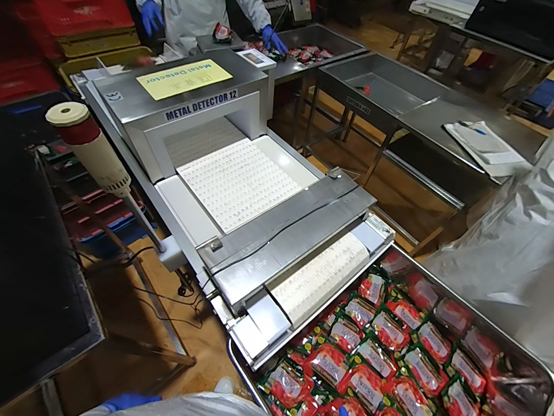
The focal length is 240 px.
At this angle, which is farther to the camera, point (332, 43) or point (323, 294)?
point (332, 43)

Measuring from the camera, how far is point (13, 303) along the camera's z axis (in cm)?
35.0

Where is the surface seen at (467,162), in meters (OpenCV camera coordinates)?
(0.837, -0.202, 1.056)

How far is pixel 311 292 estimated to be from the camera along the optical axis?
0.617 m

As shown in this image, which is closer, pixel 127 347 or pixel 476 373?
pixel 476 373

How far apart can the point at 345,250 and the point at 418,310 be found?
51.9 centimetres

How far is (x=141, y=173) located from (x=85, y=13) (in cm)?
169.5

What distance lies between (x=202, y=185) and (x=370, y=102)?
3.547 feet

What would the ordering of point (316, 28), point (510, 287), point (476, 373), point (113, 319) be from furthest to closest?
point (316, 28)
point (113, 319)
point (476, 373)
point (510, 287)

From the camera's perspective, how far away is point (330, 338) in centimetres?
86.2

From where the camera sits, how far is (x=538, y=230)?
0.621 metres

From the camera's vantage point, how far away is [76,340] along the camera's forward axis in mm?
474

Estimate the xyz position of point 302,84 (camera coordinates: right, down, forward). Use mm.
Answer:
(166, -790, 1536)

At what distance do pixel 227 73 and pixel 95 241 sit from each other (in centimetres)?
112.8

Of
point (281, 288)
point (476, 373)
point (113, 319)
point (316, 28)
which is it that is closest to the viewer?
point (281, 288)

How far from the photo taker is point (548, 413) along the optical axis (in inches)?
23.67

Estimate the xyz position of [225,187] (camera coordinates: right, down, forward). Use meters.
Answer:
(-0.173, -0.070, 0.805)

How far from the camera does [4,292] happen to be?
0.332 m

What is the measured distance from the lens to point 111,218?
126.9 cm

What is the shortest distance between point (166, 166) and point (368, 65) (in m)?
1.591

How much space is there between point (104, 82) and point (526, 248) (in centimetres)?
133.5

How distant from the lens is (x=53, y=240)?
1.635ft
